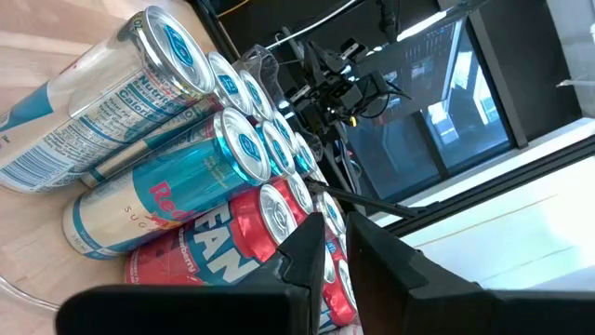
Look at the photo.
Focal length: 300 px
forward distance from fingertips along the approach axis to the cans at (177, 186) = 66 millimeters
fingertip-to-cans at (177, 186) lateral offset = left: 83 millimeters
